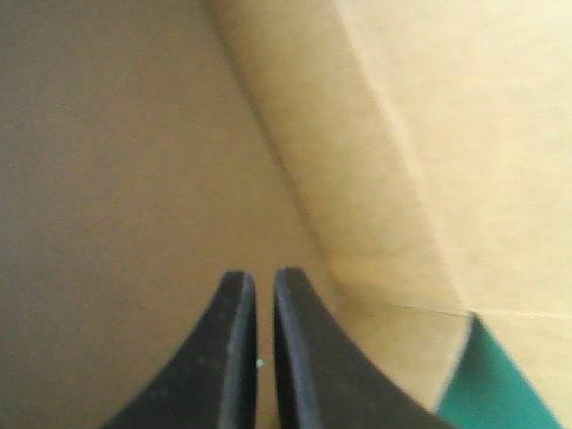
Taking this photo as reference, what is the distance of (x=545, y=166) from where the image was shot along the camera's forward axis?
200 mm

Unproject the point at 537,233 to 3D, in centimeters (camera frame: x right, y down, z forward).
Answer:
(8.9, 0.6, 21.5)

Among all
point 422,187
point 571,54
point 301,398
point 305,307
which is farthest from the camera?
point 422,187

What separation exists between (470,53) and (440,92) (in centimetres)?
2.1

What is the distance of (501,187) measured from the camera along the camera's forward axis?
21.7 cm

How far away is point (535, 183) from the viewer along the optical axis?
0.206 metres

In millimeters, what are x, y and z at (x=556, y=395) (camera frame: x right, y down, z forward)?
(106, 71, 246)

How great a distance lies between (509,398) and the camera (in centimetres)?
26.8

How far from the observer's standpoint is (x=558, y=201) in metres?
0.203

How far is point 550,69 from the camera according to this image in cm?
18.2

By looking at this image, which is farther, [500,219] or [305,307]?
[500,219]

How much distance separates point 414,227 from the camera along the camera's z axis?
262mm

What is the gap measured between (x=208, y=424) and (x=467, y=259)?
0.197 metres

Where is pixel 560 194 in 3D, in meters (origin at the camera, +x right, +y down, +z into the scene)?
(0.091, -0.007, 0.201)

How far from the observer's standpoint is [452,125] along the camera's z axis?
0.724 ft

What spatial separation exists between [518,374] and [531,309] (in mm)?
38

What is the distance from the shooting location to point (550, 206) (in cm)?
20.6

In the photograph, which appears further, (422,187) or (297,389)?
(422,187)

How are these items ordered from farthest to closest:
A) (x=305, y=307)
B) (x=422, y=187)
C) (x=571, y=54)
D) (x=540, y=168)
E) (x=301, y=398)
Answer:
1. (x=422, y=187)
2. (x=540, y=168)
3. (x=571, y=54)
4. (x=305, y=307)
5. (x=301, y=398)

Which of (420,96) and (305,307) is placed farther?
(420,96)

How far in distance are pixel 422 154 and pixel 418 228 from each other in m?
0.038
